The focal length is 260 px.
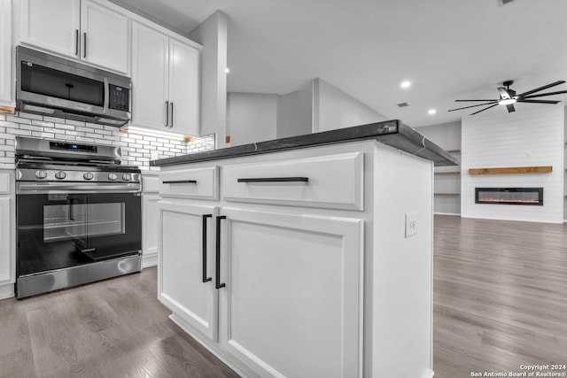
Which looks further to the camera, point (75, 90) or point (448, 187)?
point (448, 187)

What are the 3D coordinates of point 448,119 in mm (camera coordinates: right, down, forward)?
(4779, -1999, 7645)

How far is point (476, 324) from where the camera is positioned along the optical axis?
152cm

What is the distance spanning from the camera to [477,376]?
1.12 metres

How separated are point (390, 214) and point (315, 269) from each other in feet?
0.85

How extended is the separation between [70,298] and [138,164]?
1.41 meters

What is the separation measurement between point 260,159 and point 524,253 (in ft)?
12.5

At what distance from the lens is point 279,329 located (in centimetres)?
87

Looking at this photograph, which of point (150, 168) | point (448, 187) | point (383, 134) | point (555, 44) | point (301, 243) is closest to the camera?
point (383, 134)

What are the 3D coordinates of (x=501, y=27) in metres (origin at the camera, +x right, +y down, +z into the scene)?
(2.68, -1.98, 3.24)

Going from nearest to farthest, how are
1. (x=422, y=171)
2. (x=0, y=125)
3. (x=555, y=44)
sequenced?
(x=422, y=171)
(x=0, y=125)
(x=555, y=44)

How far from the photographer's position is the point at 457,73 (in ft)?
14.7

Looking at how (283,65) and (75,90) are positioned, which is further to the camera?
(283,65)

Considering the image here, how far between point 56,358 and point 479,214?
28.5 feet

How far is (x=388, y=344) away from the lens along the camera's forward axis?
73cm

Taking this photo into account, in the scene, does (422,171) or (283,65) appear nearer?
(422,171)

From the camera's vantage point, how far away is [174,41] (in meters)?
2.82

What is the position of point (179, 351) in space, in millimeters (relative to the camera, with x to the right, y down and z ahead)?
(-505, 786, 1281)

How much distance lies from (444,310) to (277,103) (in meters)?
4.70

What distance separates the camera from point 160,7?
2725mm

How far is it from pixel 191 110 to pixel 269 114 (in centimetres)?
269

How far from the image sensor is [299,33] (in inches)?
131

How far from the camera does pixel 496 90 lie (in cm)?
532
